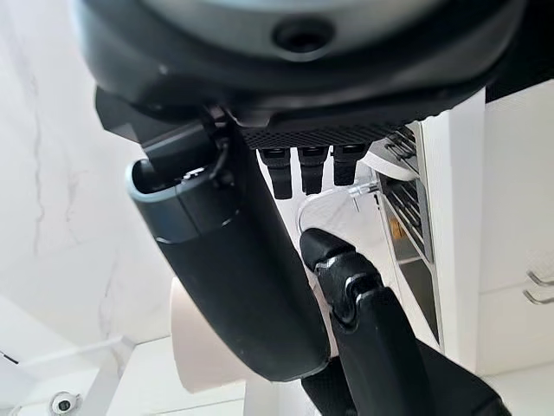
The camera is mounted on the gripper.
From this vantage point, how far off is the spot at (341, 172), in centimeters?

about 15.4cm

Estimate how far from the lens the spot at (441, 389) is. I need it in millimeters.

about 147mm

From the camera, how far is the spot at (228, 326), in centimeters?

about 6.7cm

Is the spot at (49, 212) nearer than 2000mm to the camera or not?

yes

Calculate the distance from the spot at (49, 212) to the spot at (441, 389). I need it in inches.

about 46.0in

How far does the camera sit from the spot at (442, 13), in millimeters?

about 42mm

